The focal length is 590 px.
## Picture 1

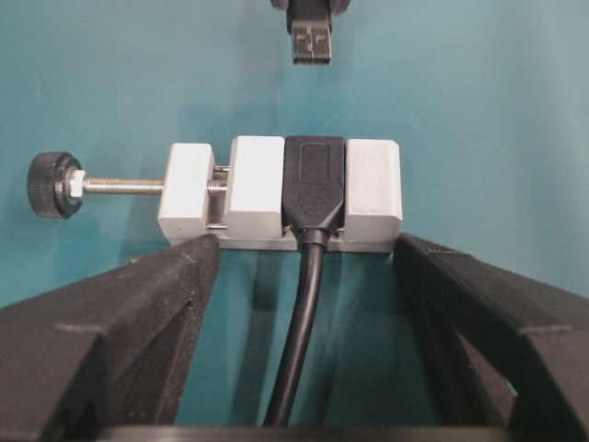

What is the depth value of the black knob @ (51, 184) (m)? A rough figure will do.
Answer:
0.14 m
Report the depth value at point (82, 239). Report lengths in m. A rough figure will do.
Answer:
0.16 m
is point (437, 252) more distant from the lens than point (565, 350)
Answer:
yes
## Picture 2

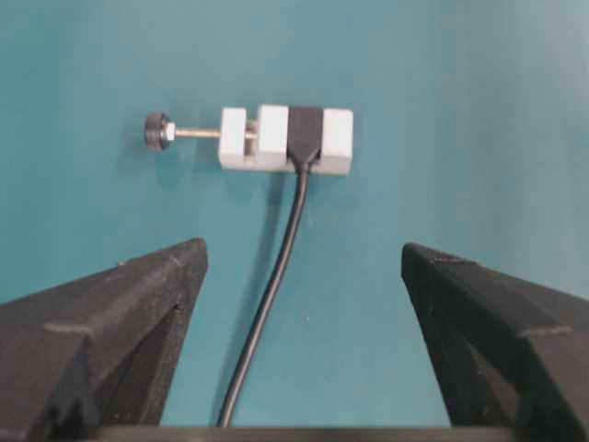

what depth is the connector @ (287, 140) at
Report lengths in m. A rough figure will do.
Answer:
0.26 m
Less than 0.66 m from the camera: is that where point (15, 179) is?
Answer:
yes
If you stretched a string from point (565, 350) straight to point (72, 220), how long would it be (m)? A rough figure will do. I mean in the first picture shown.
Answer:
0.13 m
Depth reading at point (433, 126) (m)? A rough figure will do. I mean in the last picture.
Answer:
0.29 m
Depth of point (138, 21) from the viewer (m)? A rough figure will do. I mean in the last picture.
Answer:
0.31 m
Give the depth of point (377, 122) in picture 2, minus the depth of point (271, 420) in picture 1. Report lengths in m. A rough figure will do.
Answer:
0.16 m
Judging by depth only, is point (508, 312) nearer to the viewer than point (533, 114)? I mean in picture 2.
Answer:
yes
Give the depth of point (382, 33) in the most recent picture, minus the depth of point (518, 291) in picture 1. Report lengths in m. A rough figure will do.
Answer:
0.22 m
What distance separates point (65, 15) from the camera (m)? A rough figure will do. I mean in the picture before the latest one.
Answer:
0.20 m
